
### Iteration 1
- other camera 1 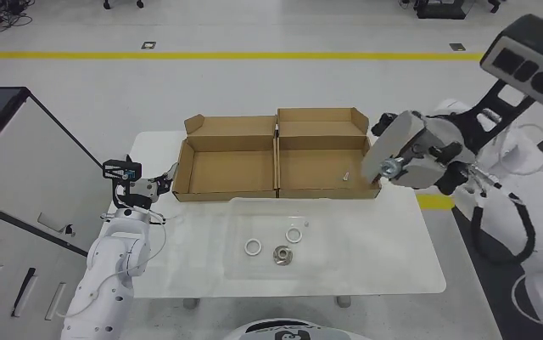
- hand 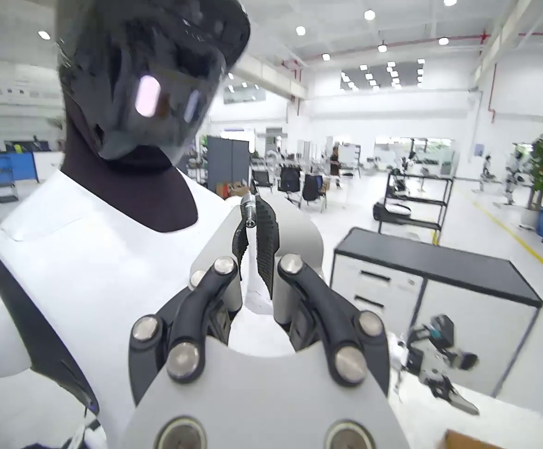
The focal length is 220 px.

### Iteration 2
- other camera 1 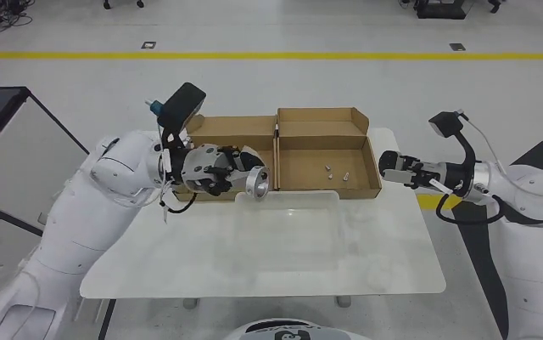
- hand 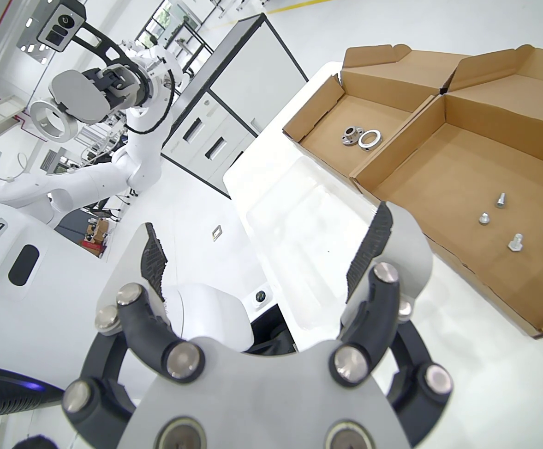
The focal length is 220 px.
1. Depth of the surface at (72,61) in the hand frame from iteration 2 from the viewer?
13.7 ft.
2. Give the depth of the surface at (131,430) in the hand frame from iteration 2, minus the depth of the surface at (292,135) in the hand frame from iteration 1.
-22.1 ft.
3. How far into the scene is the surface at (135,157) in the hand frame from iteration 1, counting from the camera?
0.8 ft.
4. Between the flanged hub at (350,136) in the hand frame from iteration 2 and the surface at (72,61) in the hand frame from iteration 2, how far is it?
21.6 ft.
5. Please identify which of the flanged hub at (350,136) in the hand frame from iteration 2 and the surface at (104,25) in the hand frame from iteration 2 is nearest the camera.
The flanged hub at (350,136) in the hand frame from iteration 2.
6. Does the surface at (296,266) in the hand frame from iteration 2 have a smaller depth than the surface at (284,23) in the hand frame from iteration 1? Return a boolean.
True
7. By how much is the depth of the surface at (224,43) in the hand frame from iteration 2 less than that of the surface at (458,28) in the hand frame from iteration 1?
10.6 ft.
